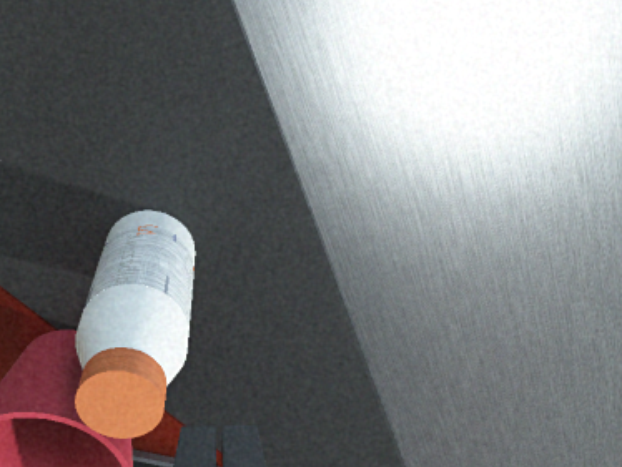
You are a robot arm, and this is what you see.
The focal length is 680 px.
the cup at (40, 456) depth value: 32.0 centimetres
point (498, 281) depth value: 114.3 centimetres
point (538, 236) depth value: 111.2 centimetres
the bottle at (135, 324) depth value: 23.1 centimetres
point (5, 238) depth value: 30.3 centimetres
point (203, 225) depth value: 31.1 centimetres
